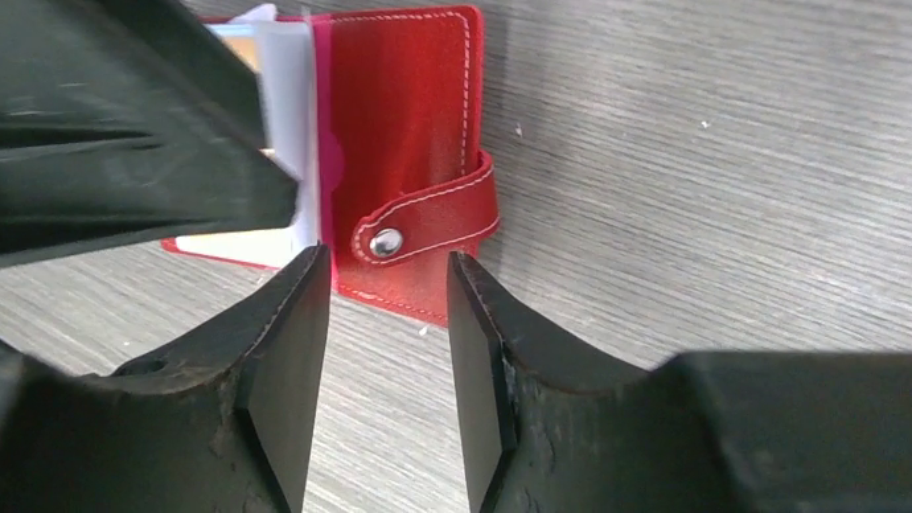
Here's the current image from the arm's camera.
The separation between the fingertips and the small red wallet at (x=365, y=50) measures 7 centimeters.
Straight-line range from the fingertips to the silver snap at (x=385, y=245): 2 centimeters.
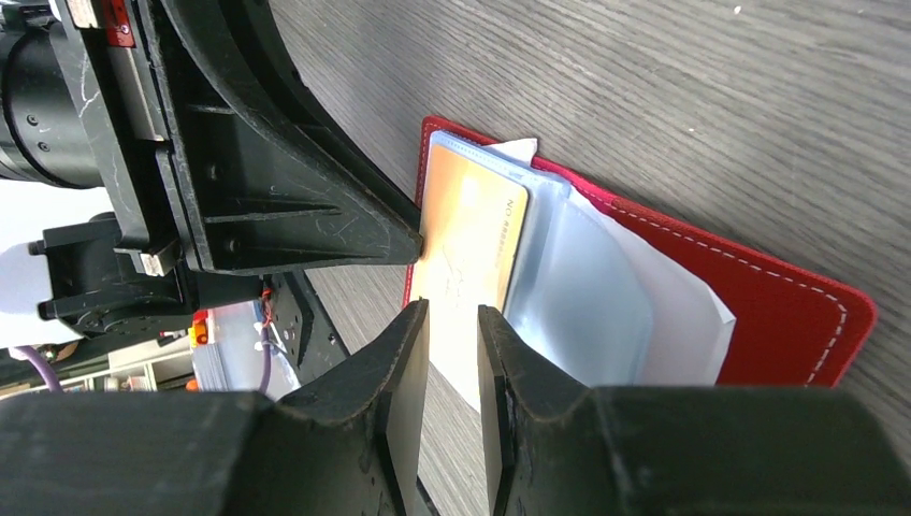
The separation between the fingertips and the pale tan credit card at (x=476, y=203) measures 4 centimeters.
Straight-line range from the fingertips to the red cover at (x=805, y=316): 9 centimeters.
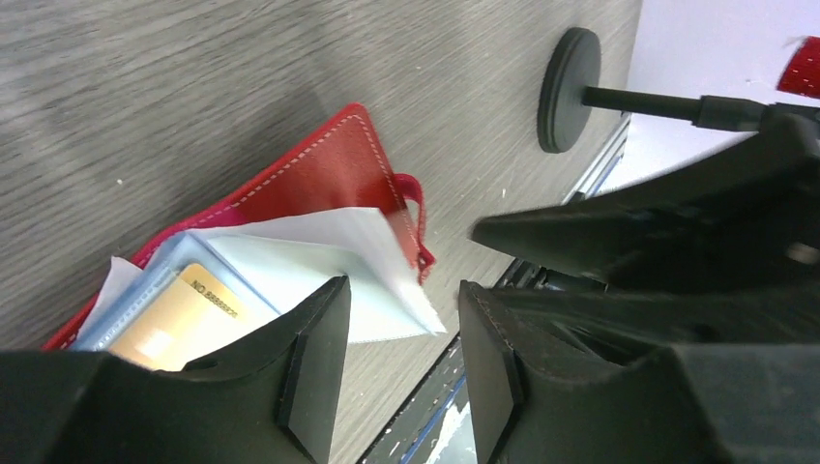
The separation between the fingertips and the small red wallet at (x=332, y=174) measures 5 centimeters.
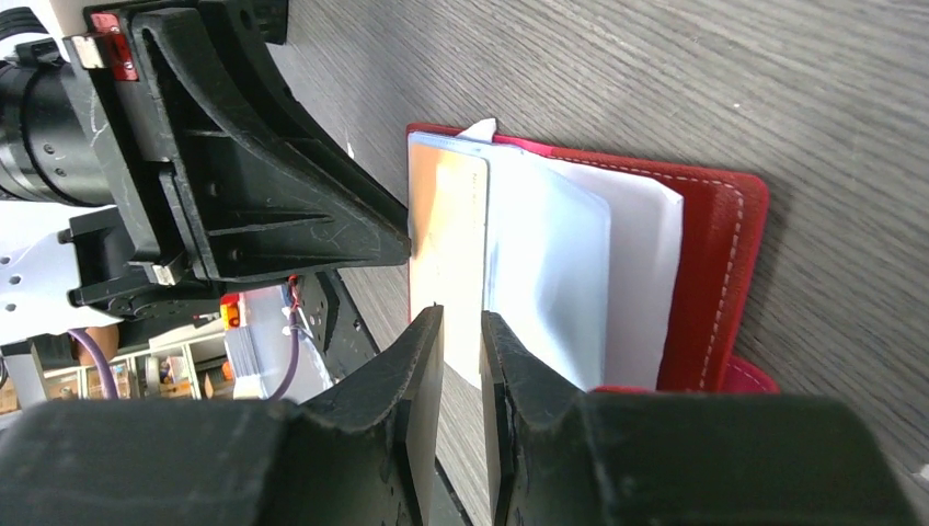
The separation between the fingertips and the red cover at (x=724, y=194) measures 8 centimeters.
